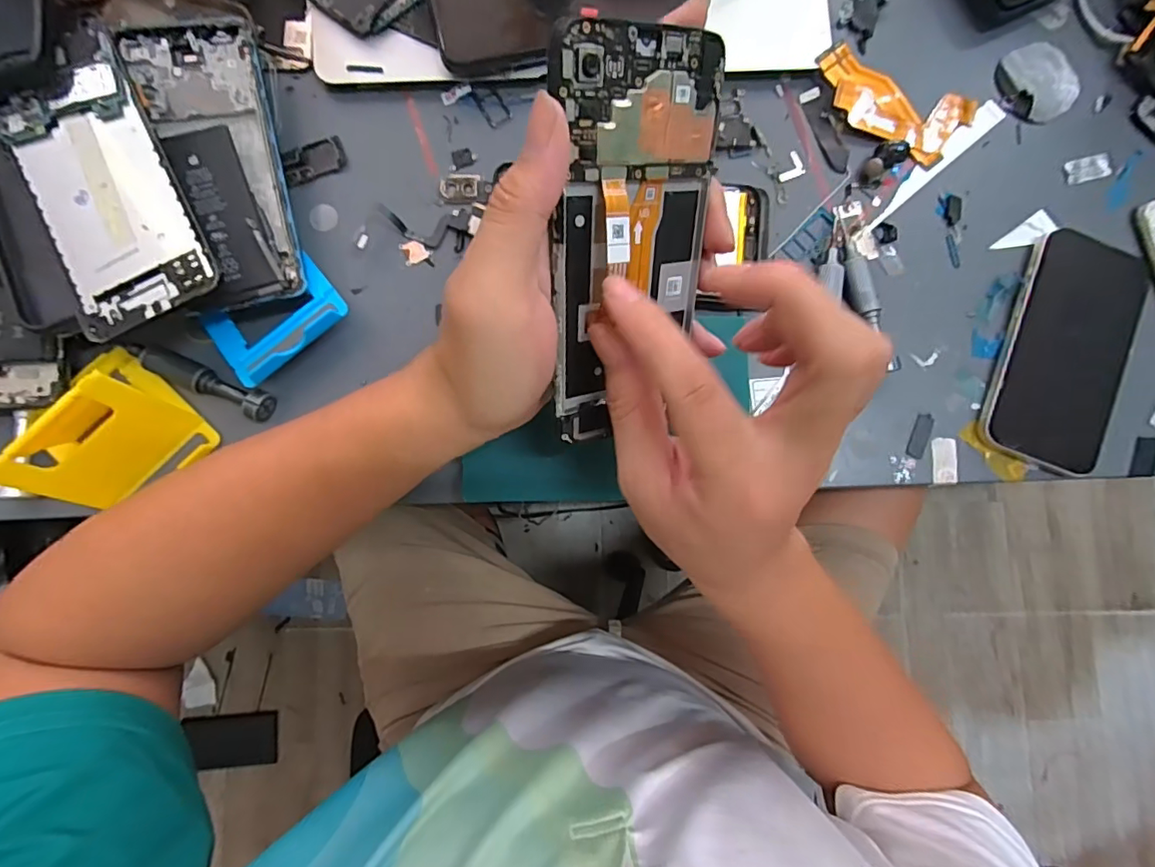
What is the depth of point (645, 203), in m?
0.211
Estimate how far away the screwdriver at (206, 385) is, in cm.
29.8
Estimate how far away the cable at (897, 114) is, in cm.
34.1
